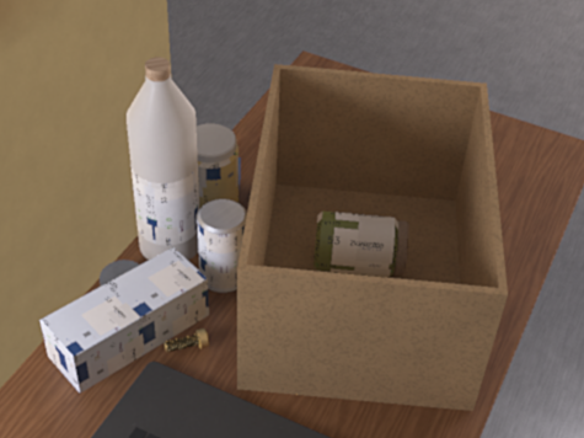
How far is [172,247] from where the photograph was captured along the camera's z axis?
127.0cm

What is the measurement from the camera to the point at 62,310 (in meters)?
1.184

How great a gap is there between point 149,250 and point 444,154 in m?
0.456

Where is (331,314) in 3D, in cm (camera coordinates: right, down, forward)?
(4.5, 10.9, 108.2)

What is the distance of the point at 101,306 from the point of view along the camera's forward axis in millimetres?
1190

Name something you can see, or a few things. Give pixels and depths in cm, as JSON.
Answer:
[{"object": "can", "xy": [220, 242], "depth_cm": 124.1}, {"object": "bolt", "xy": [188, 341], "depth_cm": 122.8}, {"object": "box", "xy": [126, 319], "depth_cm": 117.7}, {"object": "bottle", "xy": [164, 164], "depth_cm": 121.8}]

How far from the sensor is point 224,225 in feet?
4.051

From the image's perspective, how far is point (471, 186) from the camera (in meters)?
1.314

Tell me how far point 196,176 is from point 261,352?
0.272 metres

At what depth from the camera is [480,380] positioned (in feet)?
3.747

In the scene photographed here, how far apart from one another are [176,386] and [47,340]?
0.564ft

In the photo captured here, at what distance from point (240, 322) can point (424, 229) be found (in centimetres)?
41.8

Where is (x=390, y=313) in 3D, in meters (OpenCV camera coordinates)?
(0.112, 0.107, 1.071)

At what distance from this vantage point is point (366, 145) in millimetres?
1407

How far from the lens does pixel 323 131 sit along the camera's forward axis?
1.395 m
